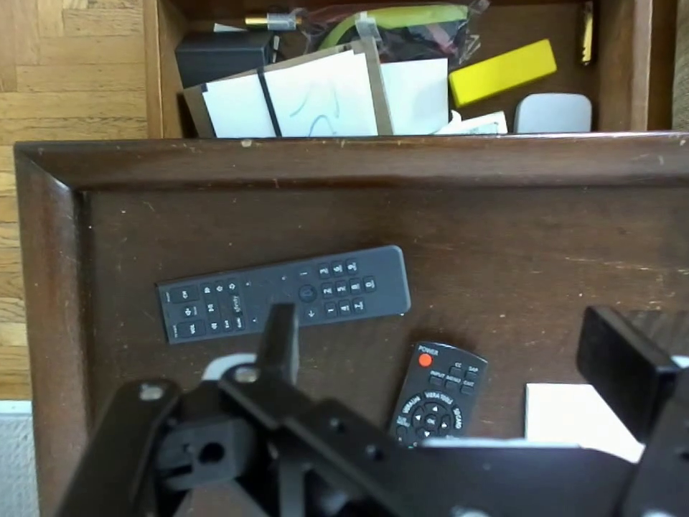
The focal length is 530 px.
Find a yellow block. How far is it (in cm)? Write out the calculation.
Position in the image: (503, 72)
Opposite edges: (452, 91), (553, 54)
Span in the image = sqrt((553 - 452)^2 + (91 - 54)^2) = 108 px
Actual span: about 8.4 cm
Depth = focal length * actual span / span in the image = 530 * 8.4 / 108 = 41.2 cm
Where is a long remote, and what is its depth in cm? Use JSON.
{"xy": [436, 395], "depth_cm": 34.9}
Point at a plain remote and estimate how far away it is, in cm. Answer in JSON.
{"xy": [333, 283], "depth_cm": 34.8}
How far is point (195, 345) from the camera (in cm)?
38.3
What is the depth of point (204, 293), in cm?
36.0
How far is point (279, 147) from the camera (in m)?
0.342
